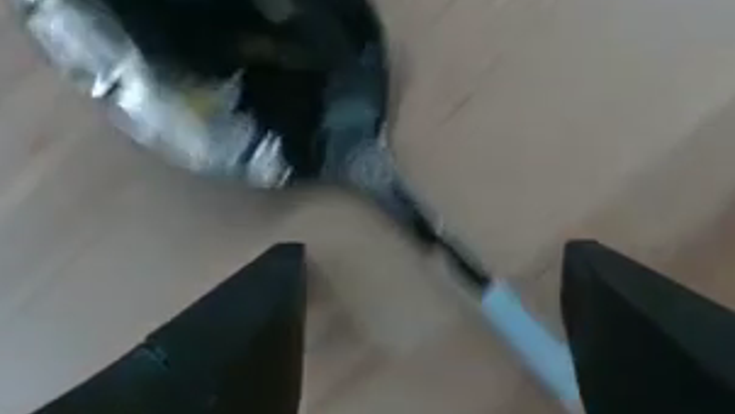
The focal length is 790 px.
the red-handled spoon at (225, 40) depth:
3.7 inches
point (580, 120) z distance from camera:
4.3 inches
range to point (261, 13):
3.7 inches
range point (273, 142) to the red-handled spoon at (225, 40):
0.6 inches
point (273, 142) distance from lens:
4.0 inches
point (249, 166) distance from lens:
4.0 inches
